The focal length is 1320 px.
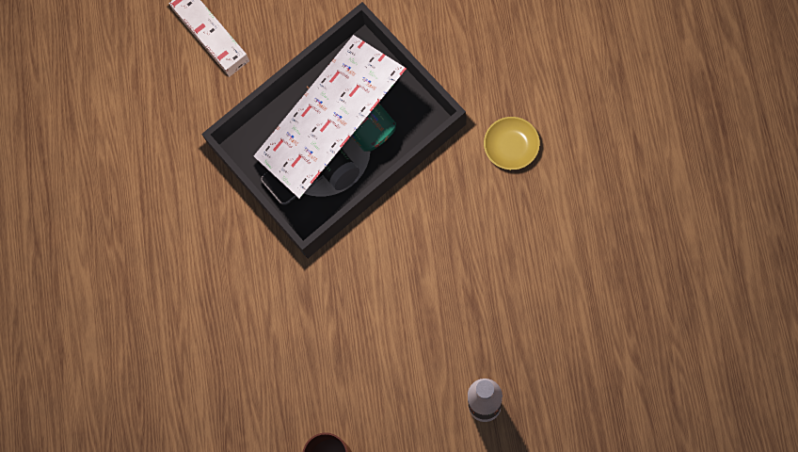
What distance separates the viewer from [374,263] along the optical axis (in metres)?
2.486

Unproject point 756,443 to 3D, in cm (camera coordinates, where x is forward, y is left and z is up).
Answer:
(236.2, -63.9, -38.8)

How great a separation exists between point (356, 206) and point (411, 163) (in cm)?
13.7

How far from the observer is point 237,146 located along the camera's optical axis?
2.557 metres

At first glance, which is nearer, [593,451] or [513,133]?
[593,451]

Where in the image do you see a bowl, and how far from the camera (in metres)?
(511, 143), 2.524 metres

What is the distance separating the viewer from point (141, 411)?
2.444 meters

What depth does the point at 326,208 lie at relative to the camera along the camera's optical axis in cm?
251.6

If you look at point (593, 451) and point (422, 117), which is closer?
point (593, 451)

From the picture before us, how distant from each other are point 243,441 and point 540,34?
965mm

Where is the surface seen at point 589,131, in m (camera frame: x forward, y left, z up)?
(2.525, -0.364, 0.181)

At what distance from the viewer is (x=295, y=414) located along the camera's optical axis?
242.4 centimetres

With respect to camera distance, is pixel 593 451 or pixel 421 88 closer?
pixel 593 451

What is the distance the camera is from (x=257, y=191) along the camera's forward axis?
2457 mm

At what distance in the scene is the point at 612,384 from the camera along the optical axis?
2403 millimetres

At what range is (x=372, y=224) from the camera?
250.5cm

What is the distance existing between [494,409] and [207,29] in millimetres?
938

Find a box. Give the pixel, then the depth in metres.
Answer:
(211, 34), 2.581 metres

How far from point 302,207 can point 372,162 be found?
159mm
